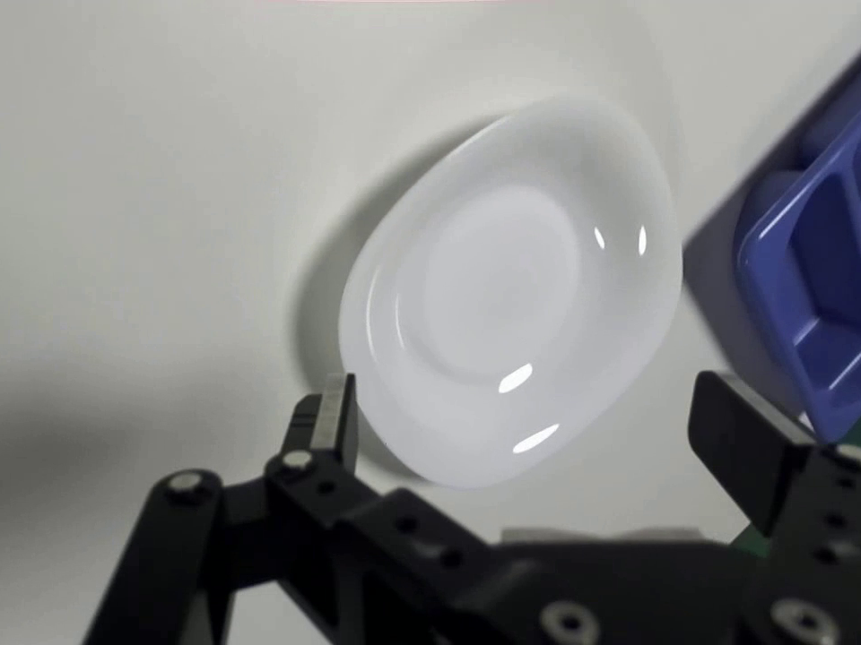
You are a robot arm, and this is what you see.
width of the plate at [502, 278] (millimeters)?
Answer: 219 mm
